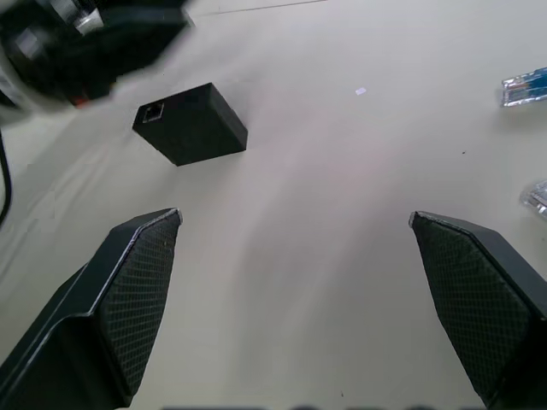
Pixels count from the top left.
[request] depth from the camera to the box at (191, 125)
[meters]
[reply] Around 0.197 meters.
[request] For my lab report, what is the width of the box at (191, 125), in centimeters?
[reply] Around 5.8 centimeters.
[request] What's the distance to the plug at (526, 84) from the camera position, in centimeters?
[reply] Around 14.1 centimeters.
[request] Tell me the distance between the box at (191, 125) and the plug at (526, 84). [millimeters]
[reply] Around 164 millimeters.
